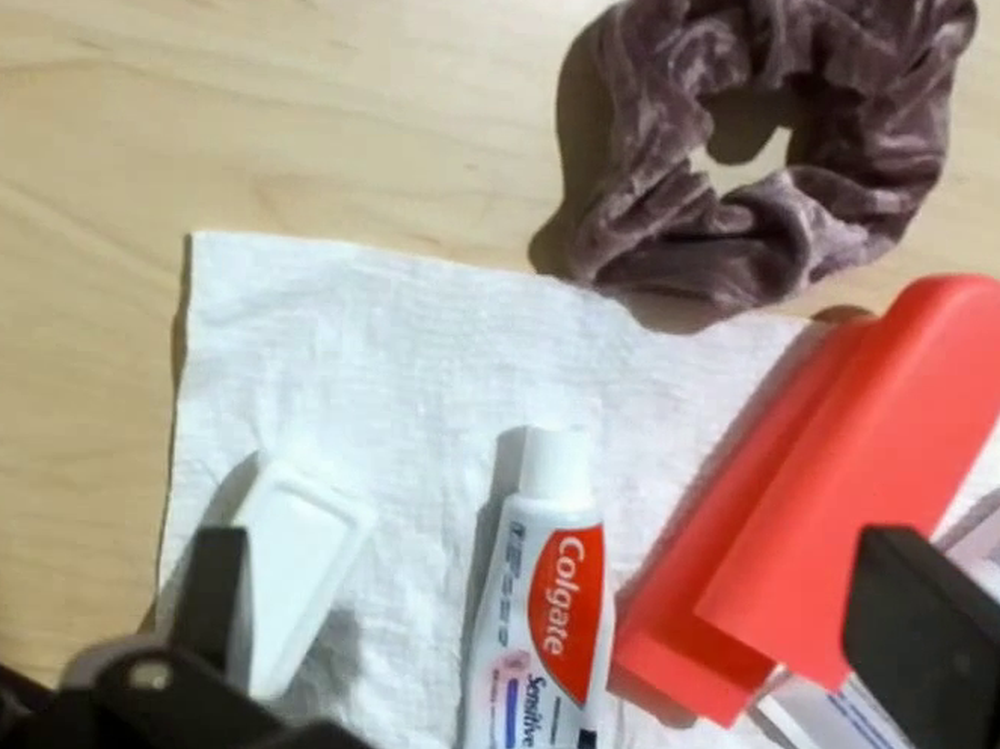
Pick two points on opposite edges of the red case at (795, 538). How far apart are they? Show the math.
Real size ≈ 12.3 cm
Edges: (690, 713), (954, 276)
Apparent size = √((954 - 690)² + (713 - 276)²) = 511 px
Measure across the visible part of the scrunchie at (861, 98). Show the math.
Real size ≈ 9.6 cm
Edges: (559, 90), (940, 177)
Apparent size = √((940 - 559)² + (177 - 90)²) = 391 px
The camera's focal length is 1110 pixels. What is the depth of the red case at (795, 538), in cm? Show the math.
Depth = focal length × real size / apparent size = 1110 × 12.3 / 511 = 26.7 cm
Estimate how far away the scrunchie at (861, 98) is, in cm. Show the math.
Depth = focal length × real size / apparent size = 1110 × 9.6 / 391 = 27.3 cm
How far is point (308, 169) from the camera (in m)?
0.271
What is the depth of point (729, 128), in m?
0.283
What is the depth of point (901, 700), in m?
0.146
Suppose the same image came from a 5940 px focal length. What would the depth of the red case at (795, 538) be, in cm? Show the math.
Depth = focal length × real size / apparent size = 5940 × 12.3 / 511 = 143.0 cm
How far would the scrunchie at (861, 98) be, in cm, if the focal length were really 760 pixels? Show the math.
Depth = focal length × real size / apparent size = 760 × 9.6 / 391 = 18.7 cm
